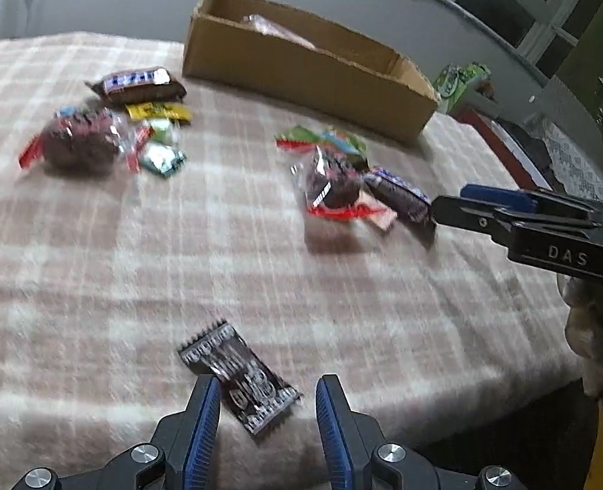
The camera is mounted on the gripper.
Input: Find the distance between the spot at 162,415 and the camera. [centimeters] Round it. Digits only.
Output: 12
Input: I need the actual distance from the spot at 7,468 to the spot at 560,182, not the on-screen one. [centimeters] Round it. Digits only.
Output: 148
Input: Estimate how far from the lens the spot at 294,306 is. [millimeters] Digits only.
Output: 185
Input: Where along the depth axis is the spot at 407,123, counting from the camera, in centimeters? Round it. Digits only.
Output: 35
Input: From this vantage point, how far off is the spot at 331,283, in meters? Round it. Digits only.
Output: 0.20
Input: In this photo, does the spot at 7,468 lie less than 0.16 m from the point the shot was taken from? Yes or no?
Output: Yes.
